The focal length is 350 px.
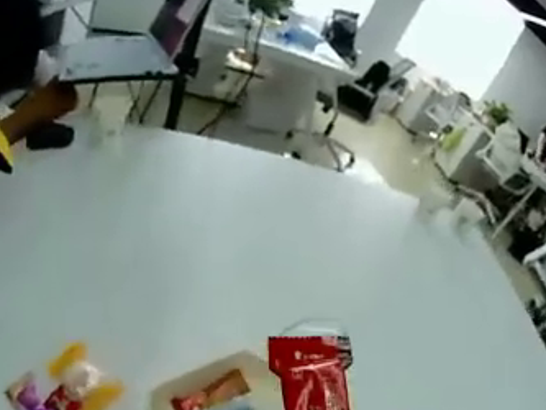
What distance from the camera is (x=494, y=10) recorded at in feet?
12.42

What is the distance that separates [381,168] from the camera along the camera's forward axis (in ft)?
9.80

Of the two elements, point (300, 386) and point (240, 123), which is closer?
point (300, 386)

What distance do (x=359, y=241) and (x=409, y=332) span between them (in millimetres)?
199

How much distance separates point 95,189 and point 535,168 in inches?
148.09

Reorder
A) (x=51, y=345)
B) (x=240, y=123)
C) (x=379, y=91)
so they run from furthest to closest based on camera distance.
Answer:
1. (x=240, y=123)
2. (x=379, y=91)
3. (x=51, y=345)

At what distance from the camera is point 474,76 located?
440.2 cm

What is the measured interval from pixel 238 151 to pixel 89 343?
508 millimetres

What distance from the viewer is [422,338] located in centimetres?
47.8

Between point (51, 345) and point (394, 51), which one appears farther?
point (394, 51)

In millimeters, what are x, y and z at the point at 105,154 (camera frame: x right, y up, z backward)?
(-311, 103, -590)

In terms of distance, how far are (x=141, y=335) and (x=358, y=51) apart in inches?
188.21

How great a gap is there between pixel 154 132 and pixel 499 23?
17.914ft

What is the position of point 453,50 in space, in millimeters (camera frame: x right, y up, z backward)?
(2495, 2415, -4242)

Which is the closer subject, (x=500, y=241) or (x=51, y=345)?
(x=51, y=345)

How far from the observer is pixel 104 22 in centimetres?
343.3

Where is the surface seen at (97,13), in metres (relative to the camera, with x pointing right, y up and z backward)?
(-2.159, 2.390, -3.341)

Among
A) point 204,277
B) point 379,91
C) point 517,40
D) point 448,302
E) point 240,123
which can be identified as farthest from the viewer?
point 517,40

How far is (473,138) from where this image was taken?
318.2cm

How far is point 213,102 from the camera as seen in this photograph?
296.5cm

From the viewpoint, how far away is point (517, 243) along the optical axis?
9.282ft

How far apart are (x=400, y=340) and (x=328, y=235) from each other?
22.7 cm

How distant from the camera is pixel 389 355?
433 millimetres
